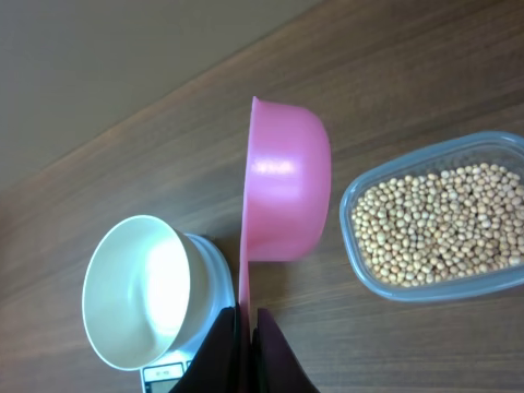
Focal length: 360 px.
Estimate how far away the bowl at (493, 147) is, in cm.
28.1
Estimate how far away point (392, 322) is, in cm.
34.3
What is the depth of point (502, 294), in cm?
30.5
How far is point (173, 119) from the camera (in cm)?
58.2
